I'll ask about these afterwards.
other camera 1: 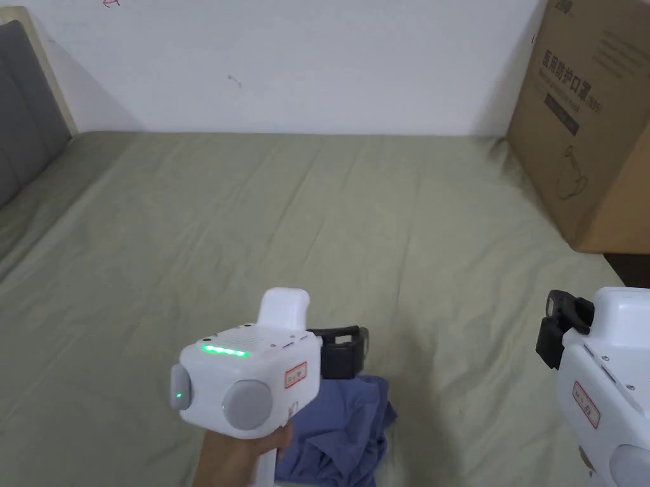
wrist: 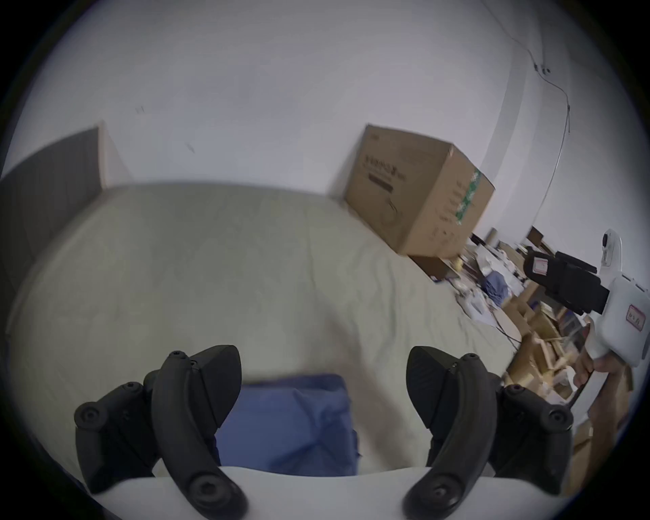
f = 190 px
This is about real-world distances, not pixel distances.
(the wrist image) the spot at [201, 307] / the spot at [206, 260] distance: 14.6 cm.
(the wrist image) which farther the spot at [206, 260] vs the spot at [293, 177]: The spot at [293, 177].
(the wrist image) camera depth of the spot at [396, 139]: 75.0 cm.
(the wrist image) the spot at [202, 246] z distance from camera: 44.9 cm.
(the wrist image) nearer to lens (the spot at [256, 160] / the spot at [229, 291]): The spot at [229, 291].
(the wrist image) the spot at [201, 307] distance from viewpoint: 31.4 cm.
